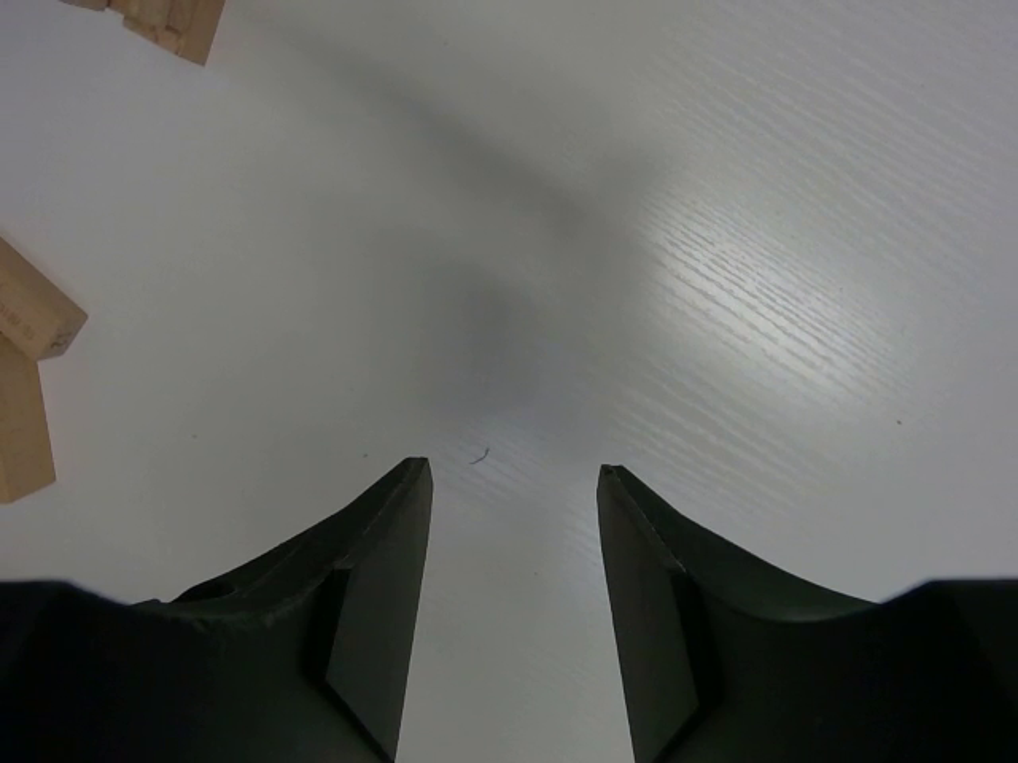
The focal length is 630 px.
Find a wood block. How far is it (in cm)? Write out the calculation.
Pixel: (26, 457)
Edge pixels: (27, 358), (27, 493)
Span in the image = 493 - 358 = 135 px
Real span ≈ 6.1 cm
Distance = focal length · real span / span in the image = 630 · 6.1 / 135 = 28.5 cm
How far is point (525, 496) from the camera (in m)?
0.262
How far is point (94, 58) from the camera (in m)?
0.240
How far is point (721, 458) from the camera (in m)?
0.246
